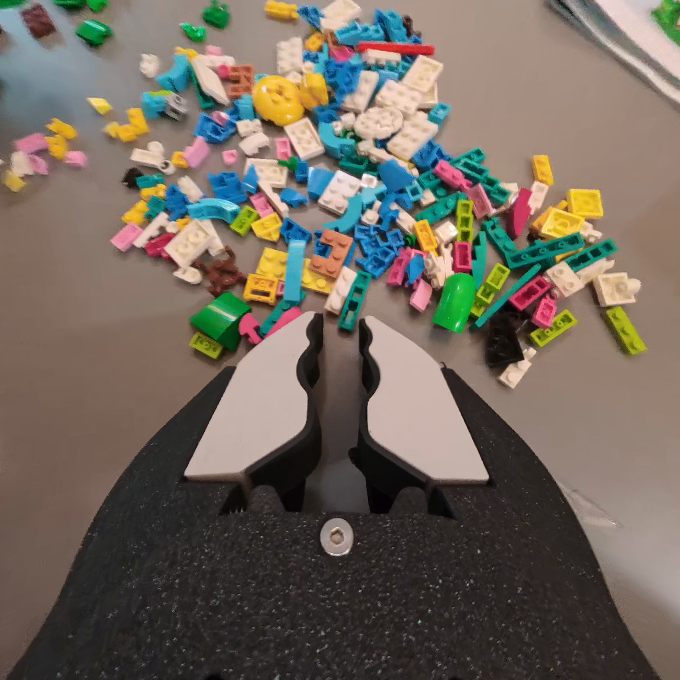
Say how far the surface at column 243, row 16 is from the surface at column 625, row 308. 0.305 m
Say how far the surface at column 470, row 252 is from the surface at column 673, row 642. 0.187 m
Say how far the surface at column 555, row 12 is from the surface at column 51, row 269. 0.360 m
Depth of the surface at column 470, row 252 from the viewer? 0.149 m
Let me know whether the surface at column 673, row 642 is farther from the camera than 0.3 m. No
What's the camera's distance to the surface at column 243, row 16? 0.198 m
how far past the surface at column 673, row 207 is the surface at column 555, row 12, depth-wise 0.033 m
